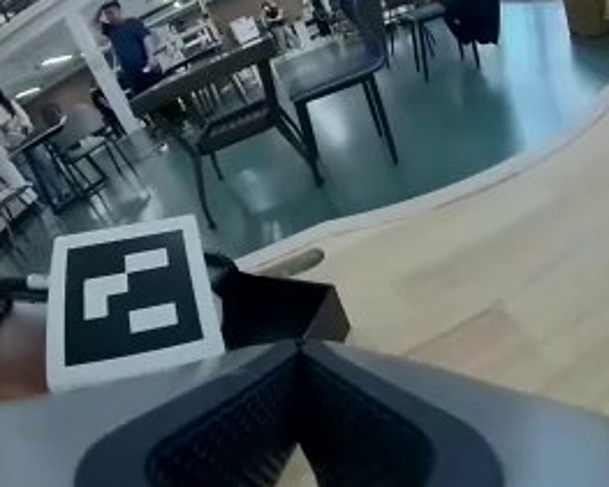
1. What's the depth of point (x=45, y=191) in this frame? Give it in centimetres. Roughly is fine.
~287 centimetres
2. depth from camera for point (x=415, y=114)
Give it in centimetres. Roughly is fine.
~166 centimetres
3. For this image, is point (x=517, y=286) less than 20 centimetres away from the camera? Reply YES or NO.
NO
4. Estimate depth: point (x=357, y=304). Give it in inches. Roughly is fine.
~13 inches
